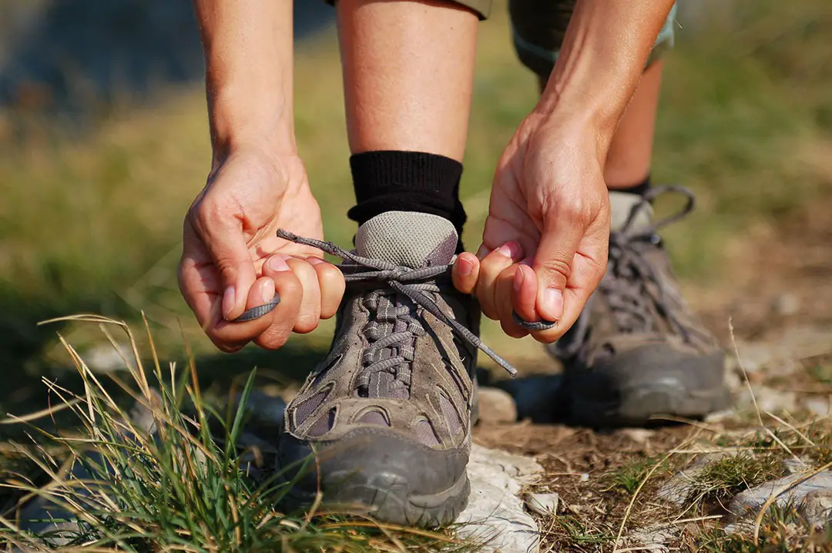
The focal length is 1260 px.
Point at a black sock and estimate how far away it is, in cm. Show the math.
Position in the image: (407, 186)
Edges: (353, 178), (458, 193)
Apparent span = √((458 − 353)² + (193 − 178)²) = 106 px
Physical span ≈ 7.0 cm
Depth = focal length × physical span ÷ apparent span = 1260 × 7.0 ÷ 106 = 83.2 cm
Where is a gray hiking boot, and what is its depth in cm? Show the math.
Position in the image: (390, 381)
Edges: (375, 515), (413, 214)
Apparent span = √((413 − 375)² + (515 − 214)²) = 303 px
Physical span ≈ 18.2 cm
Depth = focal length × physical span ÷ apparent span = 1260 × 18.2 ÷ 303 = 75.7 cm
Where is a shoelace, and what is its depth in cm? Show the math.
Position in the image: (397, 283)
Edges: (277, 233), (514, 368)
Apparent span = √((514 − 277)² + (368 − 233)²) = 273 px
Physical span ≈ 17.1 cm
Depth = focal length × physical span ÷ apparent span = 1260 × 17.1 ÷ 273 = 78.9 cm
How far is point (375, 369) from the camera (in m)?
0.753
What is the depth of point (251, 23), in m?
0.783
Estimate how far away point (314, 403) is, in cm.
74.0
